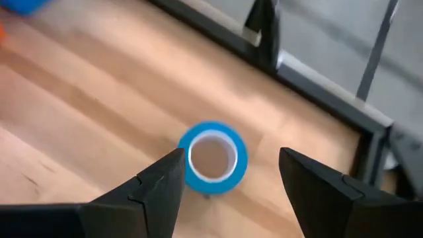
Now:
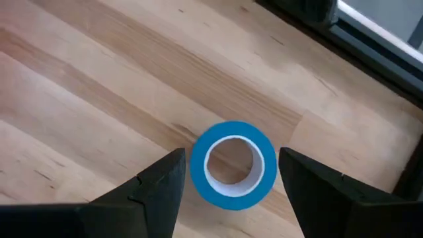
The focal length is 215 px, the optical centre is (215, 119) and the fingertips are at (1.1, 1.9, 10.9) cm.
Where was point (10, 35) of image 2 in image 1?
[28, 62]
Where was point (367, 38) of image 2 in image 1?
[305, 79]
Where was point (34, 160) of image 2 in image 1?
[25, 166]
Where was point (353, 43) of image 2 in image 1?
[296, 82]
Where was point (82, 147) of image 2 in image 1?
[74, 154]
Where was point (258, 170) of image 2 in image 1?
[231, 165]
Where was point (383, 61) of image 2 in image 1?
[319, 96]
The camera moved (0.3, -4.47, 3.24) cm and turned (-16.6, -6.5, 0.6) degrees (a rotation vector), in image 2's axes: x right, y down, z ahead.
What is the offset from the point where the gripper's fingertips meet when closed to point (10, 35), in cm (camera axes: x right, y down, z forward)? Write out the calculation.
Same point in image 1: (28, 62)
Lens distortion: small
Corrected for the turn = (28, 62) rotated by (16.6, 6.5, -0.6) degrees = (47, -1)
Shift in x = 47 − 10 = 37 px
Pixels from centre = 47 − 215 = -168 px
Depth = (focal length × move right − pixels from centre × move ahead) / shift = (215 × 0.3 − (-168) × 3.24) / 37 = (64.5 − (-544.32)) / 37 = 608.82 / 37 = 16.5 cm
Right of the camera ≈ -15.9 cm
Down from the camera ≈ -6.5 cm
From the fingertips = (right, down, depth) − fingertips = (-15.9, -6.5, 16.5) − (1.1, 1.9, 10.9) = (-17.0, -8.4, 5.6) cm
Would closing now pinch that exact spot? no
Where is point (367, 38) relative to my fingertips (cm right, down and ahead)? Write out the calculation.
Same point in image 1: (305, 79)
Lens distortion: small
Corrected for the turn = (305, 79) rotated by (16.6, 6.5, -0.6) degrees = (347, 3)
Shift in y = 3 − 38 = -35 px
Pixels from centre = 3 − 119 = -116 px
Depth = (focal length × move down − pixels from centre × move ahead) / shift = (215 × (-4.47) − (-116) × 3.24) / (-35) = (-961.05 − (-375.84)) / (-35) = -585.21 / (-35) = 16.7 cm
Right of the camera ≈ 12.0 cm
Down from the camera ≈ -6.4 cm
From the fingertips = (right, down, depth) − fingertips = (12.0, -6.4, 16.7) − (1.1, 1.9, 10.9) = (10.9, -8.3, 5.8) cm
Would closing now pinch that exact spot? no
